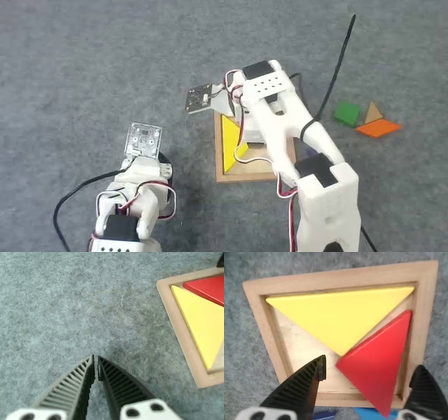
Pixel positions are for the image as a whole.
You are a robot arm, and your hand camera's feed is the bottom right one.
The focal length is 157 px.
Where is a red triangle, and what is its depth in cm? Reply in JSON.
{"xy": [379, 373], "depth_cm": 13.2}
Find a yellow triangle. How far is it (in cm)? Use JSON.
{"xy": [336, 315], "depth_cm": 11.3}
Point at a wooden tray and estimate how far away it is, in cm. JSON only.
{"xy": [339, 274], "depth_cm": 10.1}
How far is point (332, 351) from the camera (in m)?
0.137
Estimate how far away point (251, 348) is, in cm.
14.9
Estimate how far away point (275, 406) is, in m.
0.078
